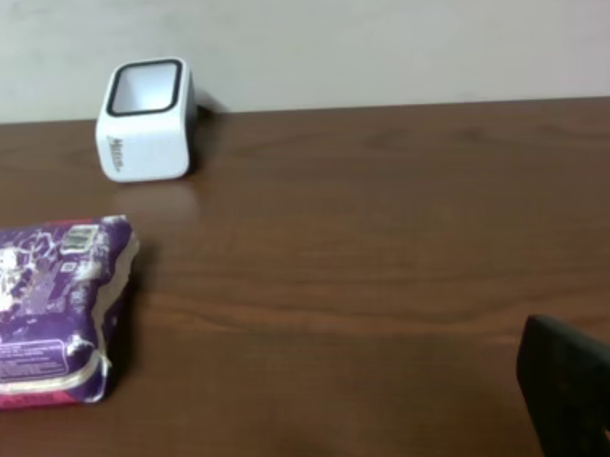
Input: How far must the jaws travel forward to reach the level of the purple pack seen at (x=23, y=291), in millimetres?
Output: 175 millimetres.
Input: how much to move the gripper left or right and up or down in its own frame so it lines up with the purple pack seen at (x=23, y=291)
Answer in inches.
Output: The in-plane displacement from the gripper axis to the purple pack seen at (x=23, y=291) amounts to 5.0 inches to the left and 4.3 inches down.
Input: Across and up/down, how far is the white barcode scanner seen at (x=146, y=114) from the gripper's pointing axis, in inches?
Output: Move the gripper 3.6 inches to the left and 2.9 inches down.
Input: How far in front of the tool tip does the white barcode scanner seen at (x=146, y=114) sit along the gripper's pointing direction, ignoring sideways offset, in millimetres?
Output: Approximately 405 millimetres.
